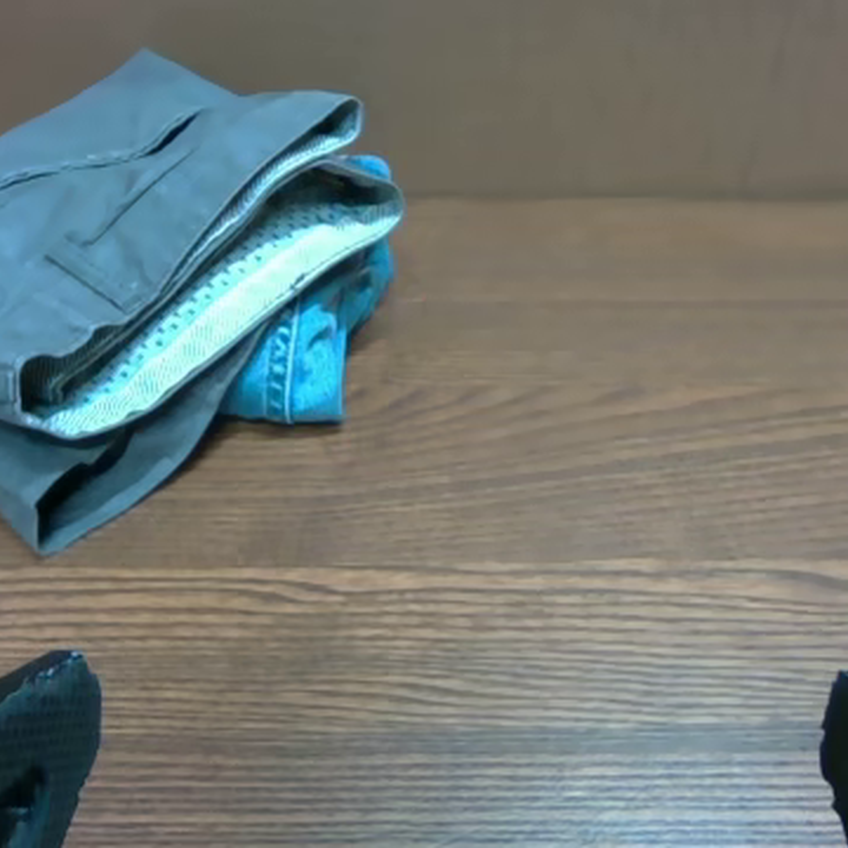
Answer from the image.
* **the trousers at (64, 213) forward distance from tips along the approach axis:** 11.1 inches.
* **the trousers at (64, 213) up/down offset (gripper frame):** Up: 0.3 inches.
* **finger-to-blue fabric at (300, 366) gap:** 11.3 inches.
